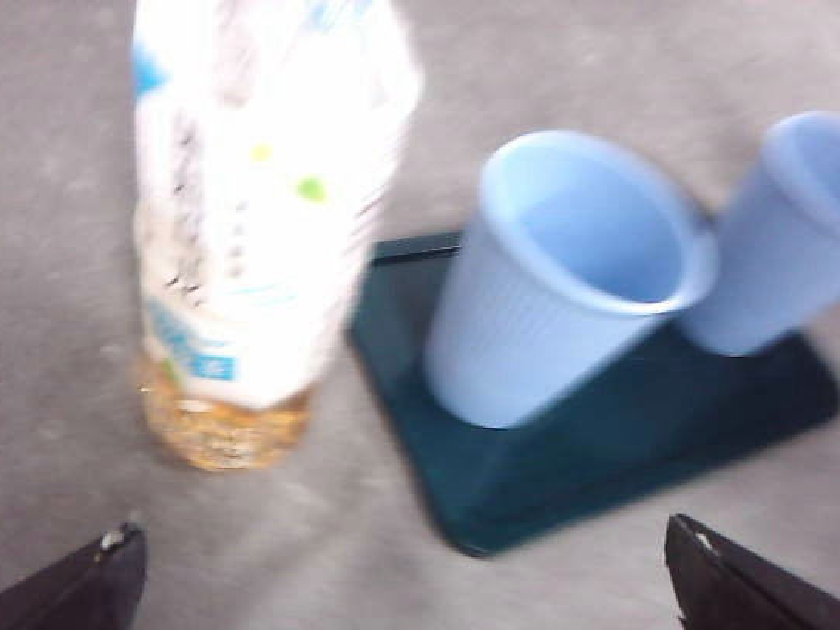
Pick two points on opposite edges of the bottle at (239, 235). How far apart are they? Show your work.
Actual size ≈ 6.4 cm
Edge pixels: (135, 235), (371, 235)
Size in the image = 371 − 135 = 236 px
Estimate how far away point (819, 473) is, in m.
0.366
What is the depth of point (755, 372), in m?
0.389
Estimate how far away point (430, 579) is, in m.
0.275
